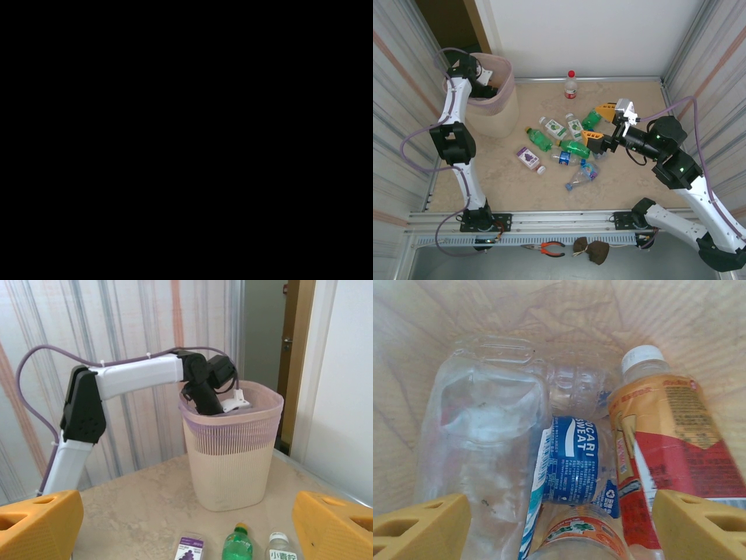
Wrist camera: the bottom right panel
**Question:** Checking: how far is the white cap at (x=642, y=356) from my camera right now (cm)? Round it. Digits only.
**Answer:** 15

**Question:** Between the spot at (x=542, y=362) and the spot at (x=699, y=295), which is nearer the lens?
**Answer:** spot at (x=699, y=295)

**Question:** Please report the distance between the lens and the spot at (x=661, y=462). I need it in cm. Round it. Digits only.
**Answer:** 11

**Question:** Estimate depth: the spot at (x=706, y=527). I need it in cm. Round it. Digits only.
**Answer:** 6

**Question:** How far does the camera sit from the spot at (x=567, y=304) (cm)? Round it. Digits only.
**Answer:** 14

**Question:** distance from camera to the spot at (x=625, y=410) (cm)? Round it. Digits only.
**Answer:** 14

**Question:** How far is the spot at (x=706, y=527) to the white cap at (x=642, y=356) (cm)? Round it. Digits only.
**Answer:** 12

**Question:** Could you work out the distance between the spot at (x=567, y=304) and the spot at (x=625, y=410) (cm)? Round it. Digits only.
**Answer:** 7

